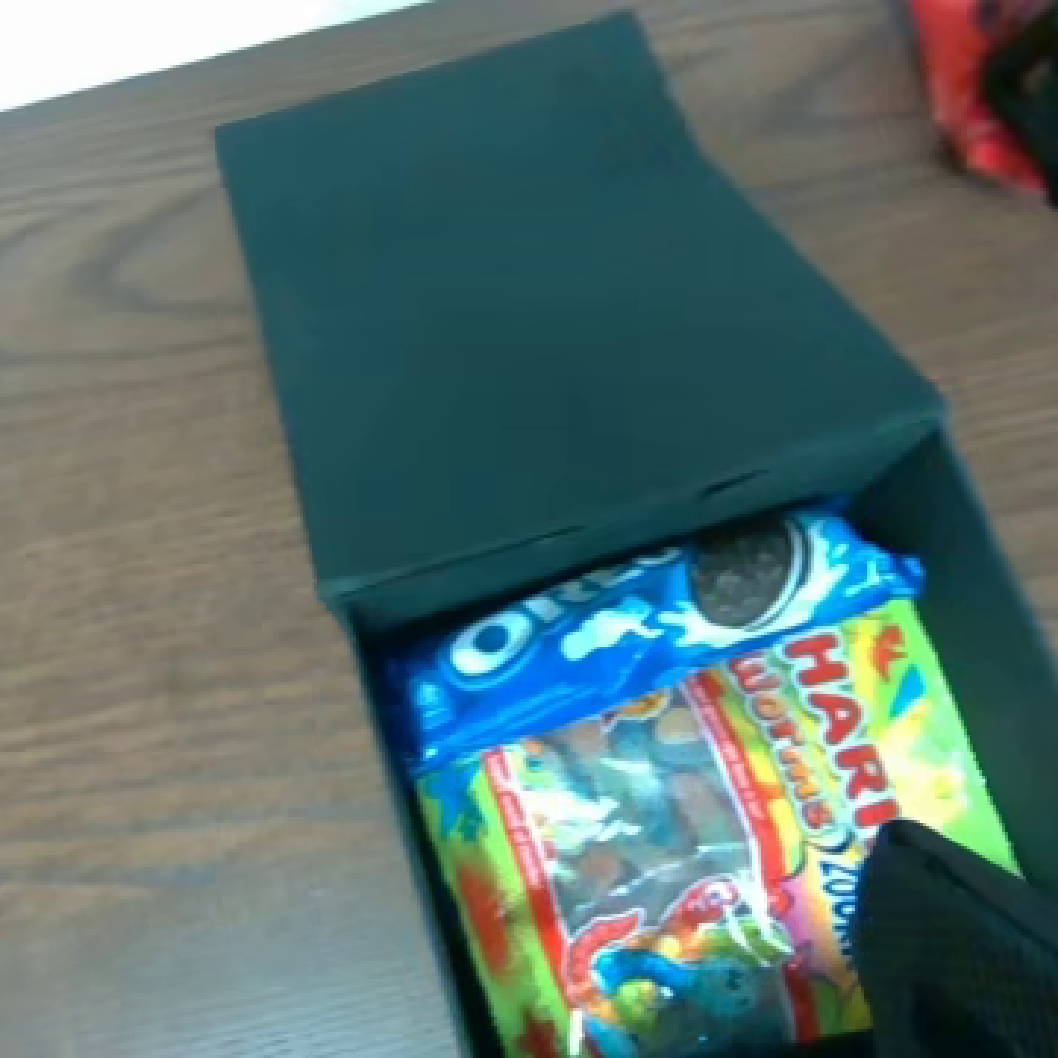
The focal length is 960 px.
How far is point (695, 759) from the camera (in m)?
0.320
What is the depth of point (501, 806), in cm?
31.8
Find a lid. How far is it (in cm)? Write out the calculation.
Location: (562, 342)
Edges: (270, 367), (767, 225)
Span in pixels = √((767 − 270)² + (367 − 225)²) = 517 px
Physical span ≈ 20.2 cm
Depth = focal length × physical span ÷ span in pixels = 960 × 20.2 ÷ 517 = 37.5 cm
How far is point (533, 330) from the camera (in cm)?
35.6
